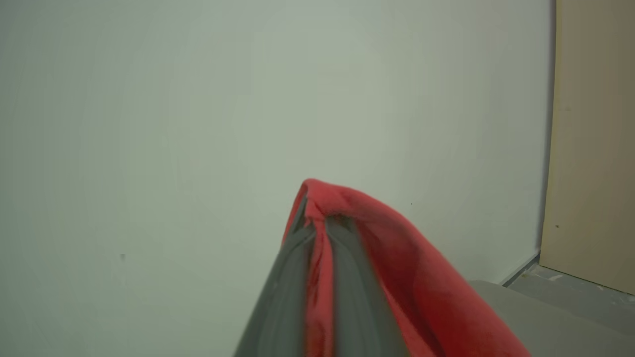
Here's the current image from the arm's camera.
From where this photo was taken, how far away is the point at (67,334)?
A: 32.0 centimetres
B: 19.5 centimetres
A
From where this photo was taken, how far away is the point at (179,341)?
A: 73.0 centimetres
B: 39.7 centimetres
B
From where this photo was taken, how far away is the point at (195,122)?
A: 38.2 centimetres
B: 60.0 centimetres
A
